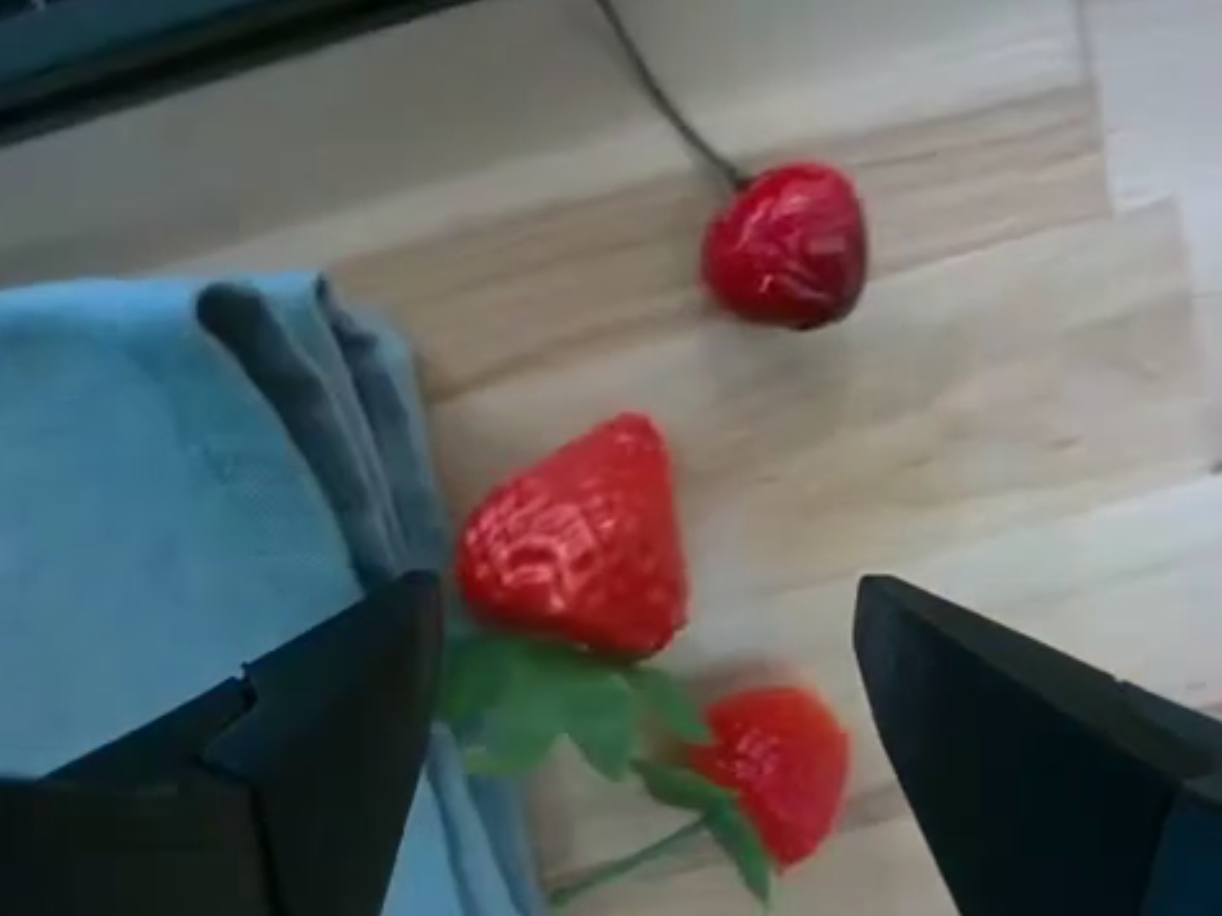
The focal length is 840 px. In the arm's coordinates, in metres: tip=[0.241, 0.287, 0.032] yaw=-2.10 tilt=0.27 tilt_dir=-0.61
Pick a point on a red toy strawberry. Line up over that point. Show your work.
Red toy strawberry: pixel (577, 536)
Going straight down, the gripper lands at: (652, 608)
Error right in the image ≈ -0.010 m
Error up in the image ≈ 0.011 m
Image right, in the arm's axes = (cos(yaw), sin(yaw)) = (cos(-2.10), sin(-2.10)) = (-0.505, -0.863)
Image up, in the arm's axes = (-sin(yaw), cos(yaw)) = (0.863, -0.505)
Move = error right × image right + error up × image up = -0.010 × (-0.505, -0.863) + 0.011 × (0.863, -0.505) = (0.015, 0.003) m
New position = tip + move = (0.241, 0.287) + (0.015, 0.003) = (0.256, 0.290) m
Distance to move = √(0.015² + 0.003²) = 0.015 m
Lined up already (within 0.02 m)? 0.015 < 0.02, so yes
